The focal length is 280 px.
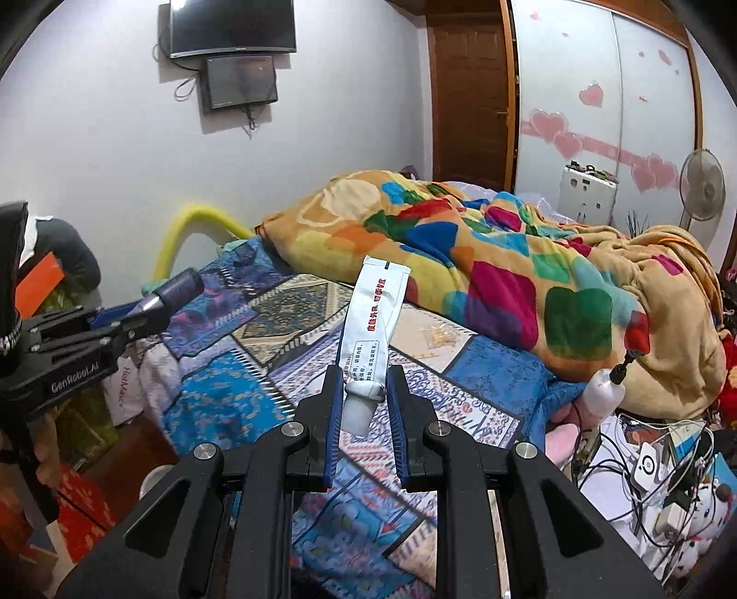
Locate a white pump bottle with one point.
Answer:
(608,391)

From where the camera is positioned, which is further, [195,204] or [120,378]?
[195,204]

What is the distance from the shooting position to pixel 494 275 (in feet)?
1.574

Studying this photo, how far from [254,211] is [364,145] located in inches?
41.12

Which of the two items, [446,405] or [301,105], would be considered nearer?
[446,405]

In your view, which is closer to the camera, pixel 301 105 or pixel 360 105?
pixel 301 105

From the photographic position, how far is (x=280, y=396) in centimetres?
37.1

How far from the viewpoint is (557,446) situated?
312mm

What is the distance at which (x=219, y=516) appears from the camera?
5.1 centimetres

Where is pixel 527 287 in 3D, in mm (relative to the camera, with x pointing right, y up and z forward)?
(302, 32, 450)

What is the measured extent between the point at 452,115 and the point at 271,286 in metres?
2.641

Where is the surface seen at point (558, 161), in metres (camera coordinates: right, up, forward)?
(1.359, 0.980, 1.400)

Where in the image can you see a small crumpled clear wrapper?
(440, 337)

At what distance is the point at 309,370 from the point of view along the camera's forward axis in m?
0.406

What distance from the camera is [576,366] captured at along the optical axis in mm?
369

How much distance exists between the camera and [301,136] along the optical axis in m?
1.445

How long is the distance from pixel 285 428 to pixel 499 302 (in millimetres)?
466

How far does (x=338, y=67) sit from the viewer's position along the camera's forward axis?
1390 mm

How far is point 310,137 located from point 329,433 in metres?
1.788
